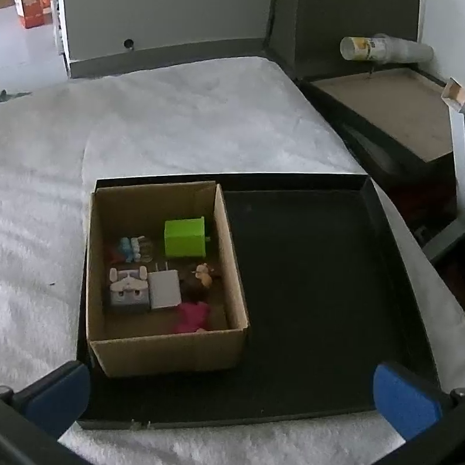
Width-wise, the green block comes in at 4.7 centimeters.
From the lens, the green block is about 50.2 centimeters away.
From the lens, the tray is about 55.3 centimeters away.
